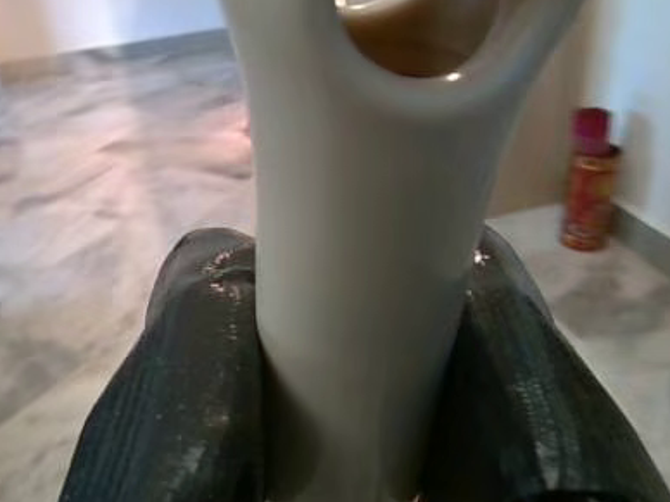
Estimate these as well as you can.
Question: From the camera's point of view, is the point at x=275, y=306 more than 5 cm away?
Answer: yes

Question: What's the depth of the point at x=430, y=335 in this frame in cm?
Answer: 6.6

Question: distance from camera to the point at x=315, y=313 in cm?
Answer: 6.3

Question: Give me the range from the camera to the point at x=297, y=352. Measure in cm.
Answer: 6.7

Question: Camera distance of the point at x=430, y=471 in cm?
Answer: 7.4

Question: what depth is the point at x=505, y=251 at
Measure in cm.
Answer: 8.2

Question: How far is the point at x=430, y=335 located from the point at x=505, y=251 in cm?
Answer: 2.0

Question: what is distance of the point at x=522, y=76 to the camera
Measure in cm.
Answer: 6.1

